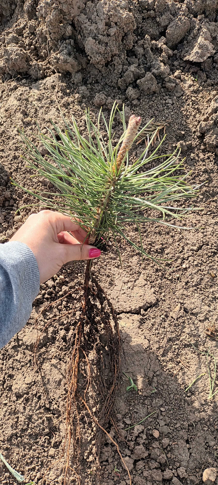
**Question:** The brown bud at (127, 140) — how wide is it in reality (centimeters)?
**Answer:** 1.3cm.

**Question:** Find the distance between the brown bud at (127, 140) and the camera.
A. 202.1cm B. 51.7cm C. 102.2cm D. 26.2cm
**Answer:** B

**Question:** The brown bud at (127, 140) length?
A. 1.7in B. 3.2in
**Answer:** B

